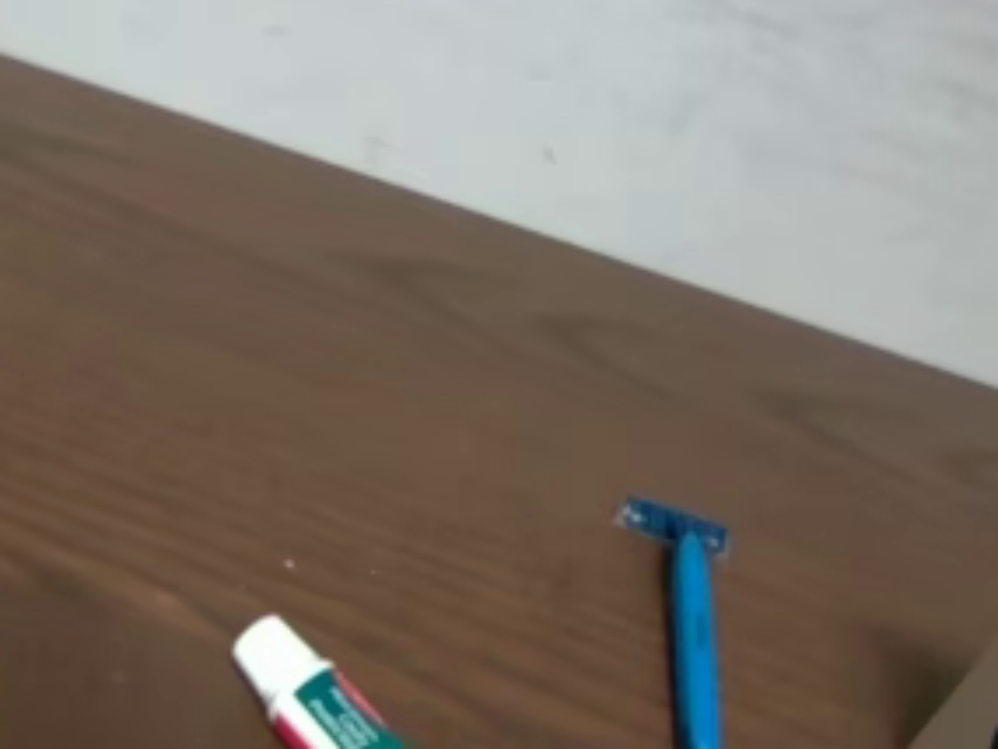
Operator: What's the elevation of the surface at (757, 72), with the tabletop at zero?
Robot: About 11.8 cm
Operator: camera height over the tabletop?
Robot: About 24.1 cm
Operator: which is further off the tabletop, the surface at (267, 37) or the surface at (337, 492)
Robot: The surface at (267, 37)
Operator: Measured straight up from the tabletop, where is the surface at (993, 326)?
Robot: About 3.3 cm
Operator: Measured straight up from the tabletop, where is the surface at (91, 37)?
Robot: About 2.4 cm
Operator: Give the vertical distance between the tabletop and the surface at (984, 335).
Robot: About 2.7 cm
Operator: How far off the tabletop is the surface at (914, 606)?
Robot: About 0.0 cm
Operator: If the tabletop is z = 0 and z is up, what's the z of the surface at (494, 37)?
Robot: About 9.2 cm
